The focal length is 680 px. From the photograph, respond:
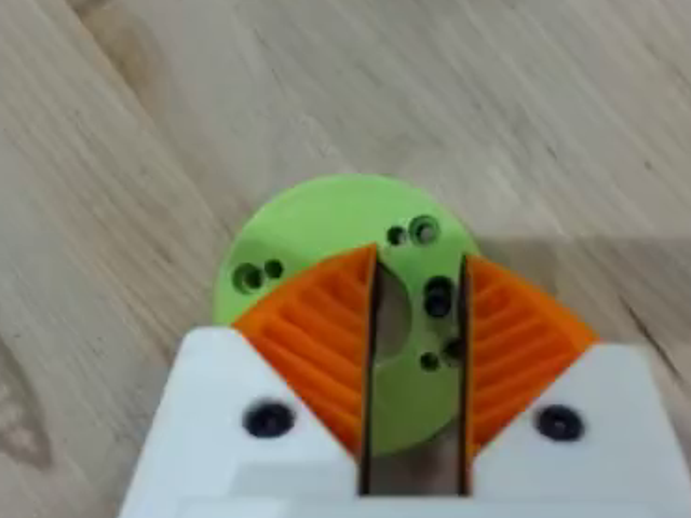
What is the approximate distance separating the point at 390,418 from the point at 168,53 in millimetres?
150

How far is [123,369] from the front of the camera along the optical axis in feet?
0.80

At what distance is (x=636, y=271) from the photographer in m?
0.22

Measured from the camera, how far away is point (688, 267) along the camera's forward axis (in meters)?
0.22

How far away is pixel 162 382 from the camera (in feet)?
0.79

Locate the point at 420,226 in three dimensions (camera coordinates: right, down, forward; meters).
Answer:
(0.024, -0.010, 0.214)

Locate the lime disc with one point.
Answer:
(319, 228)

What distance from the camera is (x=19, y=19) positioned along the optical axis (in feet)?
0.85

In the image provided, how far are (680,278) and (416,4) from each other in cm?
13.0

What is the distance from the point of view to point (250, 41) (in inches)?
9.63

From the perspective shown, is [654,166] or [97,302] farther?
[97,302]

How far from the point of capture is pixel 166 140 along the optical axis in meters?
0.25

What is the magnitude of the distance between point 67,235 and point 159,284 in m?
0.04

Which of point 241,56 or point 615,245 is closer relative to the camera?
point 615,245

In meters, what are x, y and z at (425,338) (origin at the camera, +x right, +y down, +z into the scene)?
(0.025, 0.024, 0.210)

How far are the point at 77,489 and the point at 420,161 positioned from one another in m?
0.16

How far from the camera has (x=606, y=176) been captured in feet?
0.73

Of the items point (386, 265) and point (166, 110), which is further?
point (166, 110)
